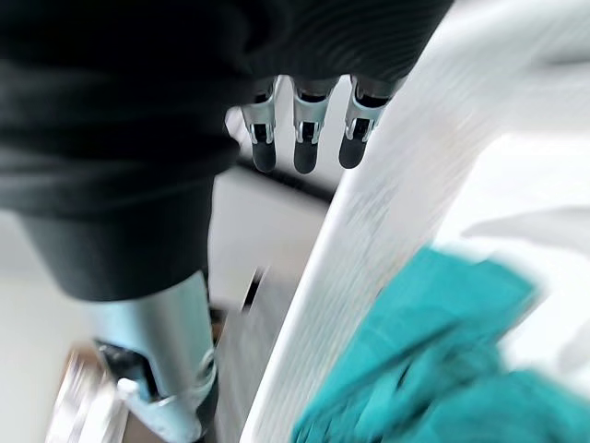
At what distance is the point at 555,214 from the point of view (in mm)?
205

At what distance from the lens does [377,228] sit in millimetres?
255

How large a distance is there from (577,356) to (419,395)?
0.321ft

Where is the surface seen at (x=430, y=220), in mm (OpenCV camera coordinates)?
(141, -12, 275)

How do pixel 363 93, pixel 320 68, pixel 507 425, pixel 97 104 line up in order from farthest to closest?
pixel 507 425 → pixel 363 93 → pixel 320 68 → pixel 97 104

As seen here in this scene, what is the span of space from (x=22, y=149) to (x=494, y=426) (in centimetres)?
23.5

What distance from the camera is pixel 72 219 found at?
48mm

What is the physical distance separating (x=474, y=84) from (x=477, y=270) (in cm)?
15.4

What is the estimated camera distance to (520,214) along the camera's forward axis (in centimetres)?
22.4

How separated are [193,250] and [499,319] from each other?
225mm

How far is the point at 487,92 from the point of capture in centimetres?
23.2

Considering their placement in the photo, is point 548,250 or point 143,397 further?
point 548,250

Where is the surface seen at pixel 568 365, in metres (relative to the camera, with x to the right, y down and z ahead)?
(0.174, 0.083, 0.168)

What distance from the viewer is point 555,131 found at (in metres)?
0.221

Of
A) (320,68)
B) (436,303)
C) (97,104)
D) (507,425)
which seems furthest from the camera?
(436,303)

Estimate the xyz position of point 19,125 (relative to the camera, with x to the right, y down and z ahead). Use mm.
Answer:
(-39, -15, 39)

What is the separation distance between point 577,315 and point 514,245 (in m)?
0.062

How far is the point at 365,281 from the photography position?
10.16 inches

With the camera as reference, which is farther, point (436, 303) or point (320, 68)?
point (436, 303)

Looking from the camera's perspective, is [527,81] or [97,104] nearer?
[97,104]

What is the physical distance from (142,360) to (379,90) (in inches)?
4.43

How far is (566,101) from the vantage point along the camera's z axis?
200 millimetres

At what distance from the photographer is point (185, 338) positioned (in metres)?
0.068
